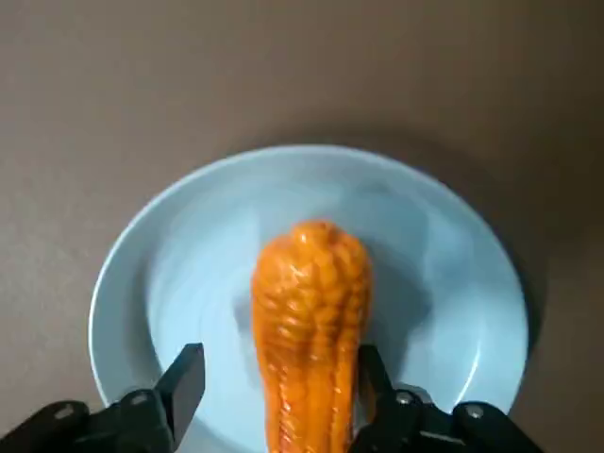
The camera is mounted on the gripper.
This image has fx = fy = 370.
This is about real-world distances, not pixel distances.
(1) Tell me the distance between the spot at <43, 83> and the spot at <534, 283>. Round it.
Solution: Just about 23 centimetres.
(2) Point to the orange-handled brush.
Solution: I can't answer that: there isn't an orange-handled brush in the photo.
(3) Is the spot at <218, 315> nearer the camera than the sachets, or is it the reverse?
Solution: I don't see the sachets anywhere in the frame.
(4) Find a round pale-blue plate and give the pixel.
Solution: <180, 284>
(5) The spot at <195, 242> from the orange corn cob at <310, 311>, distance? Round it.
Solution: My estimate is 7 centimetres.
